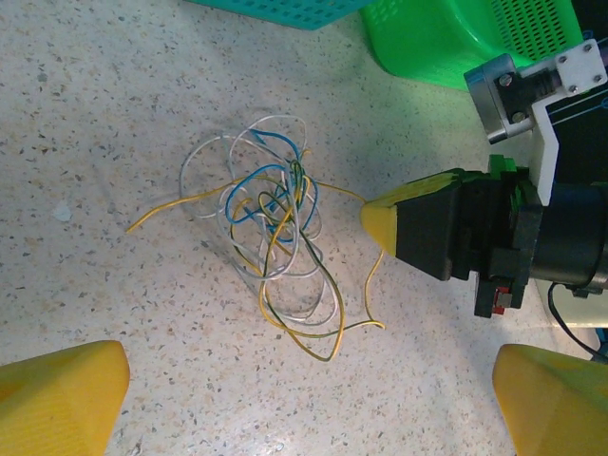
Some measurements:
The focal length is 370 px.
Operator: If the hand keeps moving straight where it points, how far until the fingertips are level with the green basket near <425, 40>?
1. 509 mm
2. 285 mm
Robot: 2
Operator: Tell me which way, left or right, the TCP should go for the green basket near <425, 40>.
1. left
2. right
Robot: 2
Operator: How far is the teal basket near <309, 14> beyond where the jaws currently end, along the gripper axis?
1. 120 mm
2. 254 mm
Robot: 2
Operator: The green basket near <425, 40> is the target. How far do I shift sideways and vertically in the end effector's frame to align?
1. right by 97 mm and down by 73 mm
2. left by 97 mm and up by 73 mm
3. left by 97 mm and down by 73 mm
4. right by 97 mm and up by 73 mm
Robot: 4
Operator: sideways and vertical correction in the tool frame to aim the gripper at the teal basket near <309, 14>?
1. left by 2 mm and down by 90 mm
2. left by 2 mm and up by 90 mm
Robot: 2
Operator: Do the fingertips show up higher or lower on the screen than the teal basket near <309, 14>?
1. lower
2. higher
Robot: 1
